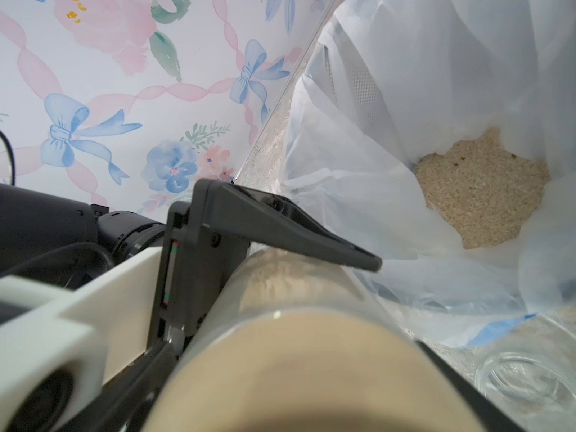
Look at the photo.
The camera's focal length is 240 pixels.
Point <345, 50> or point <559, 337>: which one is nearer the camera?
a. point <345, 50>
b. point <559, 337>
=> a. point <345, 50>
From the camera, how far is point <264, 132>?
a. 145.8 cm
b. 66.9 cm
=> b. 66.9 cm
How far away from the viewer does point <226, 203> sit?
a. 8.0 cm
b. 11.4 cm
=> b. 11.4 cm
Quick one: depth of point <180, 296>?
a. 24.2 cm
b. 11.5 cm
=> b. 11.5 cm
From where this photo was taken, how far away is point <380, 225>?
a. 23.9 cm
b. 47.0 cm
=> a. 23.9 cm
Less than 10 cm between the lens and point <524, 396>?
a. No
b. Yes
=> a. No
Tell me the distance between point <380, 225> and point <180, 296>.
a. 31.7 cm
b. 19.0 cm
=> b. 19.0 cm
